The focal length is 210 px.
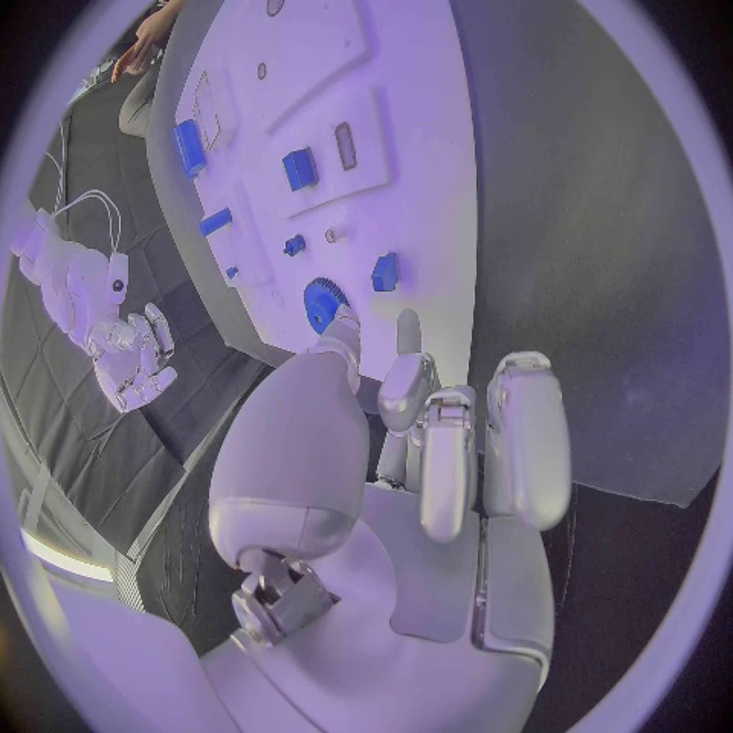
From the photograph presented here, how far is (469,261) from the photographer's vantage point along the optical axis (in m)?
0.115

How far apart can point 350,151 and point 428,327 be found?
0.385 feet

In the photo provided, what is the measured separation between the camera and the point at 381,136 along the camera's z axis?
91 millimetres

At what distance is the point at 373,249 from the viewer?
148 millimetres

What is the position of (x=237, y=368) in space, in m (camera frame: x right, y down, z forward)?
(-0.900, 0.006, 1.247)

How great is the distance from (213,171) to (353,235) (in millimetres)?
230

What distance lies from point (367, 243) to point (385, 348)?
3.37 inches

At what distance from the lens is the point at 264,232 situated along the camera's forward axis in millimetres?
198

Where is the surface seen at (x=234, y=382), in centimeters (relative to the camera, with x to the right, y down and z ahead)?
(-92.3, 8.1, 124.1)

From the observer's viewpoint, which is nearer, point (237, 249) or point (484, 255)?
point (484, 255)

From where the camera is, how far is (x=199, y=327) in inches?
36.06

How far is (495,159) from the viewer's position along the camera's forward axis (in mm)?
78

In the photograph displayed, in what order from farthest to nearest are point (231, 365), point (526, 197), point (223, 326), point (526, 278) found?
point (231, 365), point (223, 326), point (526, 278), point (526, 197)

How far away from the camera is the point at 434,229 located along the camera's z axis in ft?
0.380

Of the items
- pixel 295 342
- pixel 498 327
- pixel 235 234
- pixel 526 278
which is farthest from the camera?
pixel 295 342

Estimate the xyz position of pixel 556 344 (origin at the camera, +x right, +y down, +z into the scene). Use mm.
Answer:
(130, -13, 110)

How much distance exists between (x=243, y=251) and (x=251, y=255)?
0.051 ft

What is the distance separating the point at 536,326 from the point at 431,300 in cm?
7.8

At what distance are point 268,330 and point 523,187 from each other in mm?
375

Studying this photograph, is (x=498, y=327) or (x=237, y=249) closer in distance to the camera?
(x=498, y=327)

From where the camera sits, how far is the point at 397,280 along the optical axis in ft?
0.490

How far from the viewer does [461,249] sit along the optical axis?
0.114 m

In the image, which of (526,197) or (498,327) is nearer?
(526,197)
